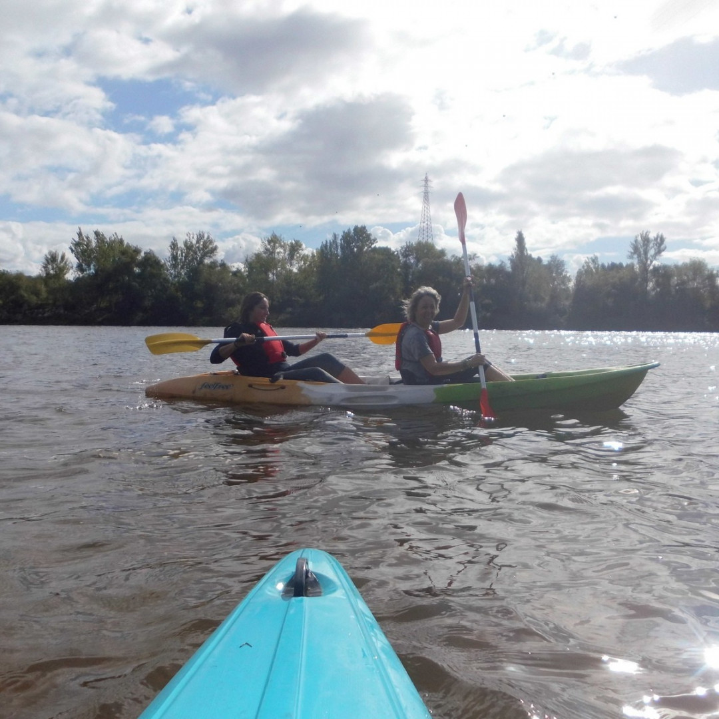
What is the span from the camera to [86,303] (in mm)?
50031

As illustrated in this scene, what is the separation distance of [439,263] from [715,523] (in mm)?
49657

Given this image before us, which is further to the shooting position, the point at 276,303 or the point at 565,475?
the point at 276,303

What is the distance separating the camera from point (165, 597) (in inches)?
85.5

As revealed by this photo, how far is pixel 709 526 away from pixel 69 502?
10.1 ft

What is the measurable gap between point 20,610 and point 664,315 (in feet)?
171

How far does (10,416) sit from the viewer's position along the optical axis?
5859 millimetres

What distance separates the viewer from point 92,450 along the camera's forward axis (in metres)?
4.46

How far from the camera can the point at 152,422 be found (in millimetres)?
5812

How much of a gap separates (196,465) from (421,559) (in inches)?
81.0

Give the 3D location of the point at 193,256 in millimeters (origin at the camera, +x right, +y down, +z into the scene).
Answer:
(-13955, -8642, 52688)

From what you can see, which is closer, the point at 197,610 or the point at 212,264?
the point at 197,610

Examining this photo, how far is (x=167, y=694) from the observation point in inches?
50.4

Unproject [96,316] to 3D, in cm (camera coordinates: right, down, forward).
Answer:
(-2078, -339, 4950)

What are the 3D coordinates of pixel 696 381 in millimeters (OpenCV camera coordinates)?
(5335, 342, 9922)

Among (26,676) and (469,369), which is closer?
(26,676)

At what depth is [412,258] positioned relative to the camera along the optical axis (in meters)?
55.5

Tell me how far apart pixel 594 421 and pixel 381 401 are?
2035mm

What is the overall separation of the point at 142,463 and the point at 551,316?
164ft

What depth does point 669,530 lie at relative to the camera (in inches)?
108

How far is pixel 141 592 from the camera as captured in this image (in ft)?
7.26

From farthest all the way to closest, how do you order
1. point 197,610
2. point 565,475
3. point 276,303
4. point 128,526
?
point 276,303, point 565,475, point 128,526, point 197,610

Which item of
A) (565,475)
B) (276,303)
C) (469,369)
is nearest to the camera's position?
(565,475)
